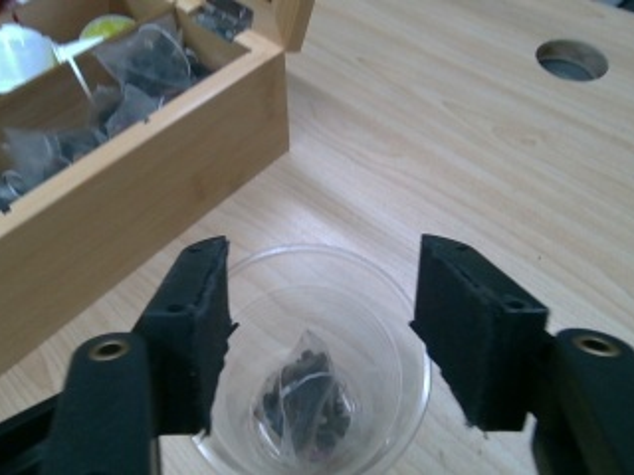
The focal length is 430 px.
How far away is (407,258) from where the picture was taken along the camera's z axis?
0.792 feet

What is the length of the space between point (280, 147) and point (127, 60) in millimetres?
100

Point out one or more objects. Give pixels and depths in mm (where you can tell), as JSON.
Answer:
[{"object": "pyramid tea bag", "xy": [304, 394]}, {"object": "cup", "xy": [314, 260], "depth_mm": 239}]

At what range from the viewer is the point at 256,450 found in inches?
7.11

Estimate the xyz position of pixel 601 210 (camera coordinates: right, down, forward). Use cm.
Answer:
(16.4, -1.5, 26.0)

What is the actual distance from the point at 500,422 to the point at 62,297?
0.202 m

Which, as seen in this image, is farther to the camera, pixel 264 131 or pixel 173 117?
pixel 264 131

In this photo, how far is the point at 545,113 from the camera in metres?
0.303

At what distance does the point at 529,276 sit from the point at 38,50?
298mm

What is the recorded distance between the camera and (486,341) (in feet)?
0.245

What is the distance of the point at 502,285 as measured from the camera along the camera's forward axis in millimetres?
79

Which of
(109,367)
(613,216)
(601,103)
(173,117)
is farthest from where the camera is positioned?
(601,103)

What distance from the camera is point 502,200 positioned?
263 mm

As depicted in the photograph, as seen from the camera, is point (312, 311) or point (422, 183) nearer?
point (312, 311)

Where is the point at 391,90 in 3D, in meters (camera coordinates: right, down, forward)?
(0.053, -0.106, 0.315)

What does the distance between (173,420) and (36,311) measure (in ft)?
0.540

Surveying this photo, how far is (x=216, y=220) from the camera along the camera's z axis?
0.253m

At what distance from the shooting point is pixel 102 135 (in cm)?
23.0
